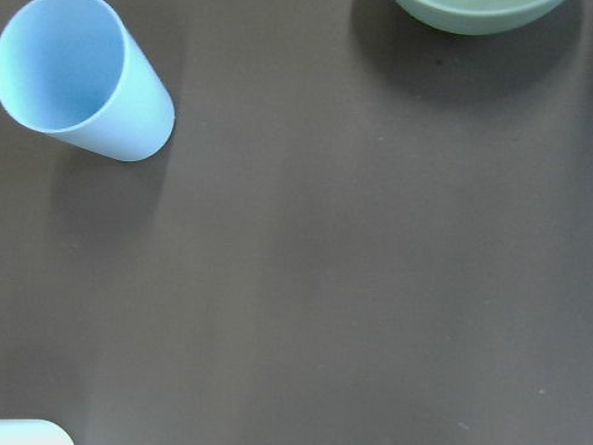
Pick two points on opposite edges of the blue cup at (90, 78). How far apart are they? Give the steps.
True span: about 7.5 cm
Edges: (20, 125), (138, 47)
Span in the image = sqrt((138 - 20)^2 + (125 - 47)^2) = 141 px
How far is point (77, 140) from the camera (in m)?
0.310
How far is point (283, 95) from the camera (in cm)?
35.0
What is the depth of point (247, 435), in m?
0.333
